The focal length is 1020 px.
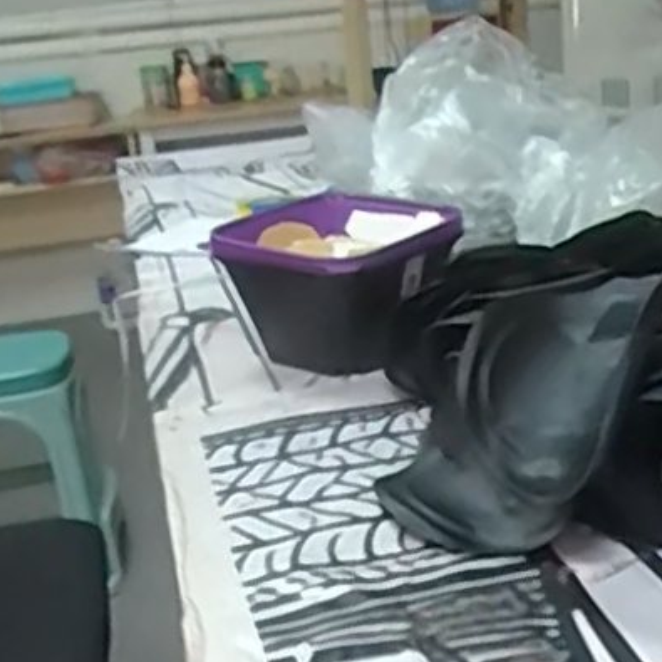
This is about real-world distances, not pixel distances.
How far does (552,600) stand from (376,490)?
6.66 inches

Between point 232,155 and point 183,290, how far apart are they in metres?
1.261

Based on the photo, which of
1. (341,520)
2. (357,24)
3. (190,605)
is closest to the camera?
(190,605)

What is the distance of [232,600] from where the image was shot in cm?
57.0

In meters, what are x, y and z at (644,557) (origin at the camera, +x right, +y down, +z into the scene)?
(0.175, 0.126, 0.579)

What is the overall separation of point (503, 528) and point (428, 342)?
0.167m

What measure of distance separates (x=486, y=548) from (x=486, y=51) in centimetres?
116.6

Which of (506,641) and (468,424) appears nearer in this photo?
(506,641)

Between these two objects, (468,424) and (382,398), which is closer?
(468,424)

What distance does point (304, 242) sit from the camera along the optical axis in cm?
100.4

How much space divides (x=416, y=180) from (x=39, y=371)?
1.064 meters

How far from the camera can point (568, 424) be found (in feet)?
1.830

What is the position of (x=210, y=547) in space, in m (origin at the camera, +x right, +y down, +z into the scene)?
(-0.073, 0.130, 0.629)

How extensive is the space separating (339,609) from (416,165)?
861 mm

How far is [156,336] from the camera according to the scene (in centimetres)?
108.1

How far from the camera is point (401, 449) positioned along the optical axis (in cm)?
74.0

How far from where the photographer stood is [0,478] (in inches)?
96.38

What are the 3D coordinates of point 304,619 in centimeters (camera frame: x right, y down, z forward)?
(-1.4, 15.0, 54.6)

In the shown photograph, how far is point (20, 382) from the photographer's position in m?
2.074

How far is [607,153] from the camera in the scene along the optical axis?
3.406ft

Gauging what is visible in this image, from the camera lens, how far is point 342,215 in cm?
103.0

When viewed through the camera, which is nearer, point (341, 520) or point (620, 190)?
point (341, 520)

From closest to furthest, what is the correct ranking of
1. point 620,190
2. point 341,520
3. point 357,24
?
point 341,520
point 620,190
point 357,24
